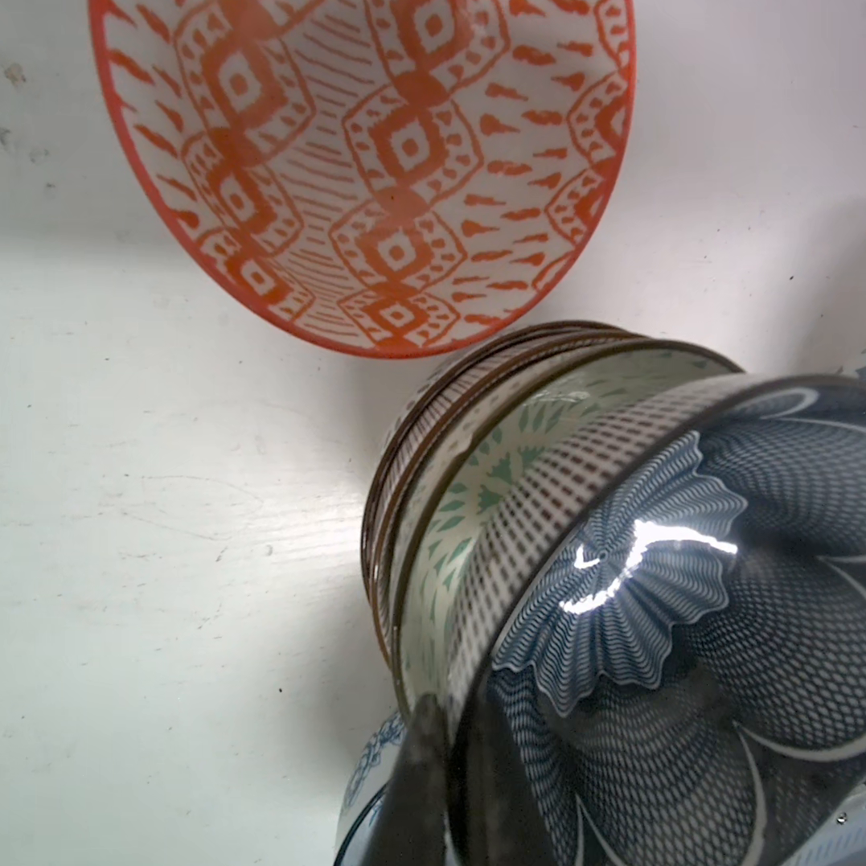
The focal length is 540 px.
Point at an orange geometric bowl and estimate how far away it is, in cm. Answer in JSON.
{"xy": [368, 97], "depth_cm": 15.9}
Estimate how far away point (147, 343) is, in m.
0.165
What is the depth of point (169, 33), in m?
0.117
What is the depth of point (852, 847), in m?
0.432
